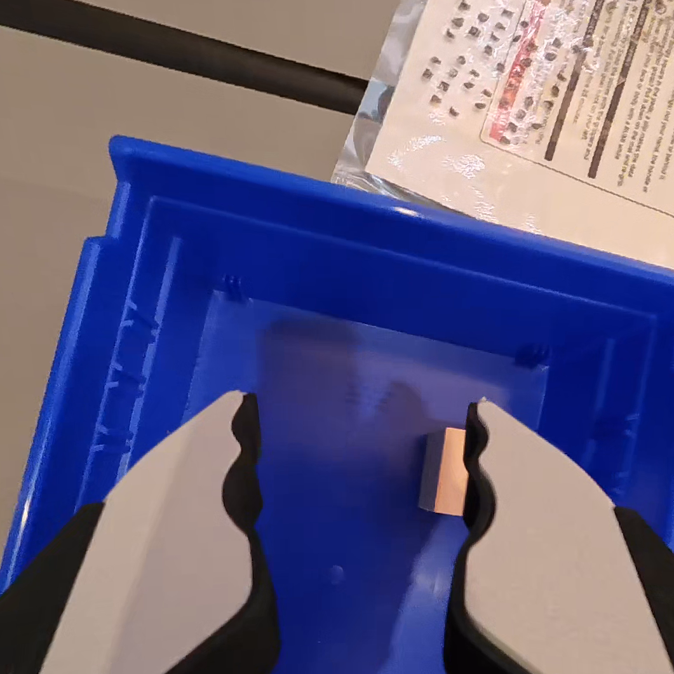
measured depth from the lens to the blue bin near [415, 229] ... 18.9 centimeters.
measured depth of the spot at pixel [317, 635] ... 23.4 centimeters.
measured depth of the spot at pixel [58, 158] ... 29.6 centimeters.
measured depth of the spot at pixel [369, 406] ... 26.5 centimeters.
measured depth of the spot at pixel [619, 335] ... 22.1 centimeters.
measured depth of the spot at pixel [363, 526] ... 24.8 centimeters.
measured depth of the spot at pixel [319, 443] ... 25.9 centimeters.
